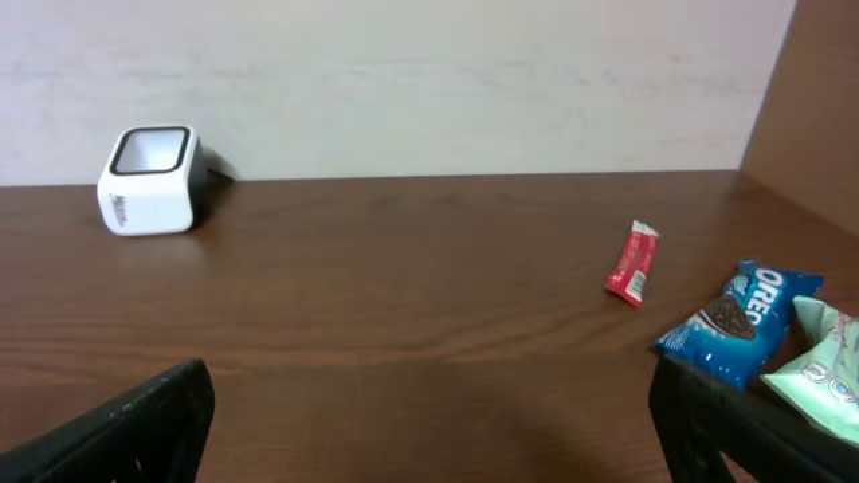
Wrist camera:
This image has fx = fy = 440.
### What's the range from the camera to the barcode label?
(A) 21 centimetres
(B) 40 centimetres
B

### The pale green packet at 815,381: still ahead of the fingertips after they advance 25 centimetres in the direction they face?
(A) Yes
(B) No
B

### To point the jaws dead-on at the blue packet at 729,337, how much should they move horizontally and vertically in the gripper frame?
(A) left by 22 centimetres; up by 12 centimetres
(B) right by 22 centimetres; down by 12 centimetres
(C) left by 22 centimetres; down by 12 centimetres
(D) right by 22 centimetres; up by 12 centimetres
B

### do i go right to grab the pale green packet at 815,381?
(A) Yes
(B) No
A

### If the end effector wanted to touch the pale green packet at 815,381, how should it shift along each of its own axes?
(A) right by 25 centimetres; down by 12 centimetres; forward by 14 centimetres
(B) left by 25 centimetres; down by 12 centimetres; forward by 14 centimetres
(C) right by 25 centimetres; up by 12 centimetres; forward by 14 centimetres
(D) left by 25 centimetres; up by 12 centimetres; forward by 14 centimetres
A

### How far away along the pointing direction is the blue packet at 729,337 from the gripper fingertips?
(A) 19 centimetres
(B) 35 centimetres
A

